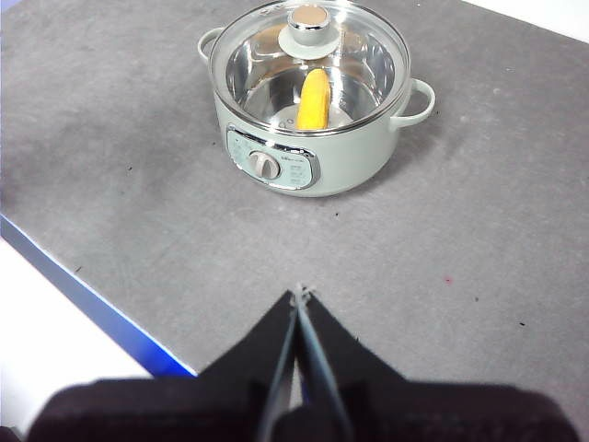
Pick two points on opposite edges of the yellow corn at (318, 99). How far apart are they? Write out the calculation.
True span ≈ 4.0 cm
Edges: (300, 98), (330, 101)
Span in pixels = √((330 − 300)² + (101 − 98)²) = 30 px
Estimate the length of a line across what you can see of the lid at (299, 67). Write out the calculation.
True span ≈ 23.7 cm
Edges: (210, 67), (409, 67)
Span in pixels = 409 − 210 = 199 px
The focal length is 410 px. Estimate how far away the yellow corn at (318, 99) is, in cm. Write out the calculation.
Distance from the camera = focal length × true span ÷ span in pixels = 410 × 4.0 ÷ 30 = 54.7 cm
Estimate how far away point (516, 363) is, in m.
0.445
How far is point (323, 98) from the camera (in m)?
0.558
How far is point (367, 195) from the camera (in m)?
0.557
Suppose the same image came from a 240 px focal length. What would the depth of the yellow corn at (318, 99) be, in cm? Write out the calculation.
Distance from the camera = focal length × true span ÷ span in pixels = 240 × 4.0 ÷ 30 = 32.0 cm
